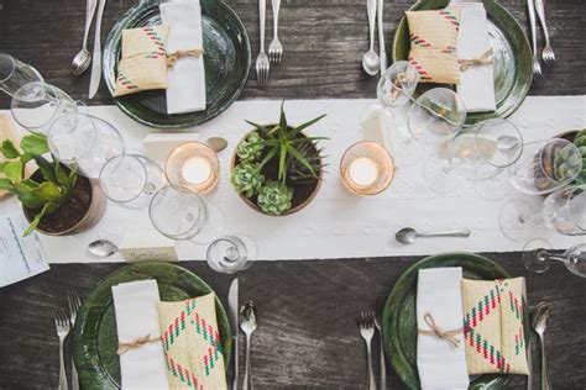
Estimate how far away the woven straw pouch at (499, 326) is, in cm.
92.3
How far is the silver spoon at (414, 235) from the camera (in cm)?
96.4
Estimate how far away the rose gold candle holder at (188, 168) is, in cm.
94.3
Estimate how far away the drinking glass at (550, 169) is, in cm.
92.3
